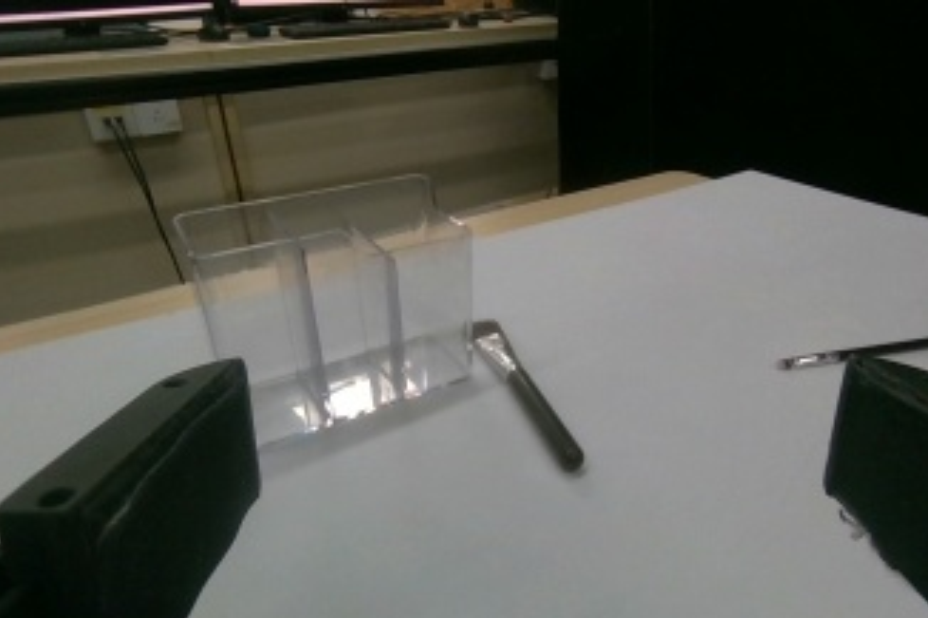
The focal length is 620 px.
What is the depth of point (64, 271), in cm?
130.0
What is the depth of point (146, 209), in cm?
134.2
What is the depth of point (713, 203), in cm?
59.1
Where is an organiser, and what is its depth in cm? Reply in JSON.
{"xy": [328, 266], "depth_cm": 26.9}
